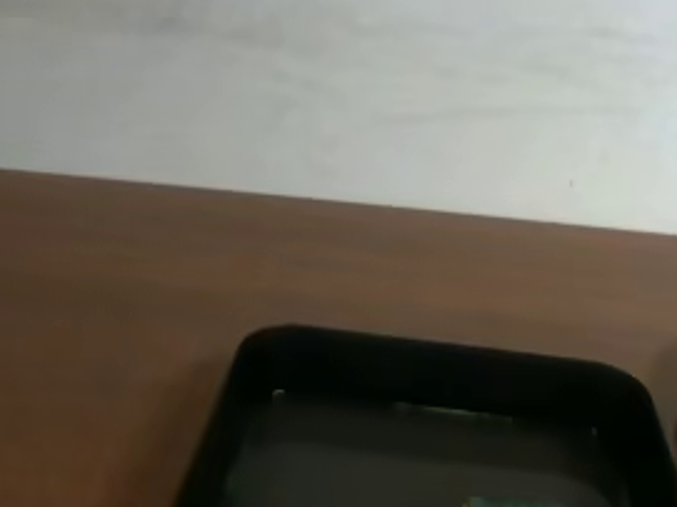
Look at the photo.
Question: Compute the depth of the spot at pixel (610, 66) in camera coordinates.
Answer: 57 cm

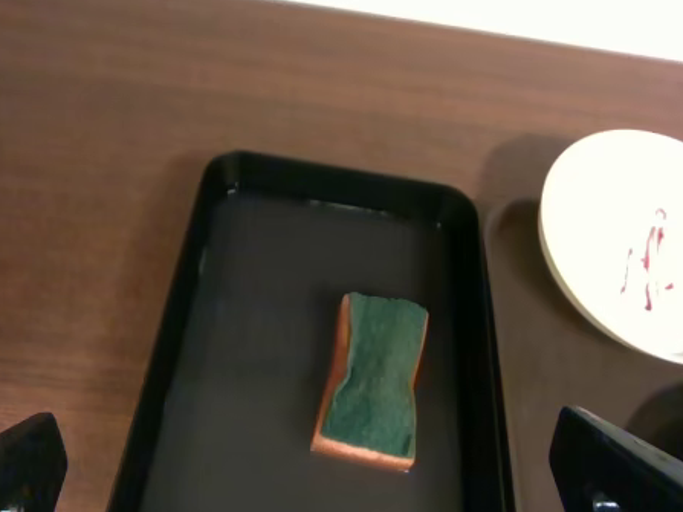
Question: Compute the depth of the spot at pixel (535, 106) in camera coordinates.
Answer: 49 cm

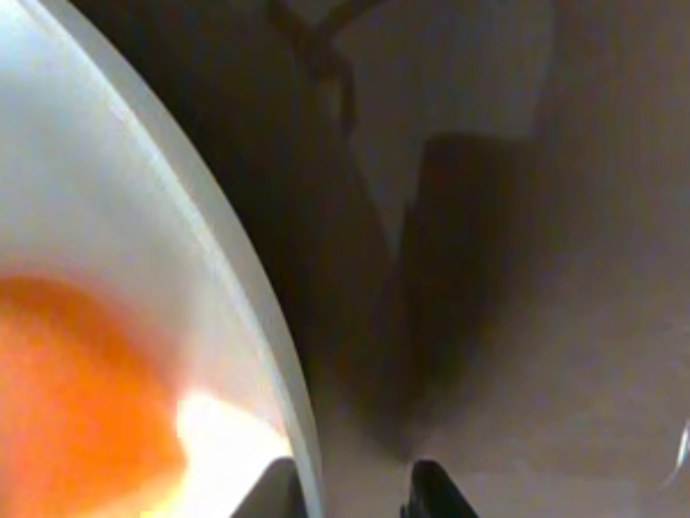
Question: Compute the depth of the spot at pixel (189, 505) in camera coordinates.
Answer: 11 cm

